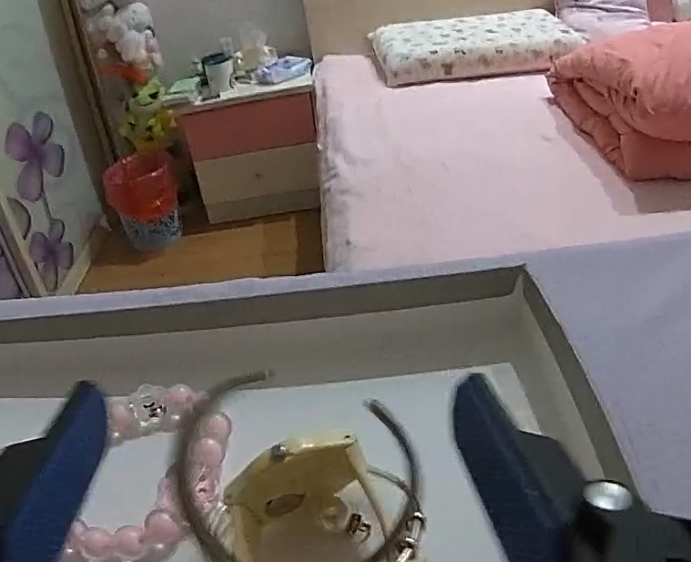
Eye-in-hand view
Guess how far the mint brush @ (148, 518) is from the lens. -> Not in frame
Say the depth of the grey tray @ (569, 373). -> About 0.20 metres
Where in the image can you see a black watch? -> Not in view
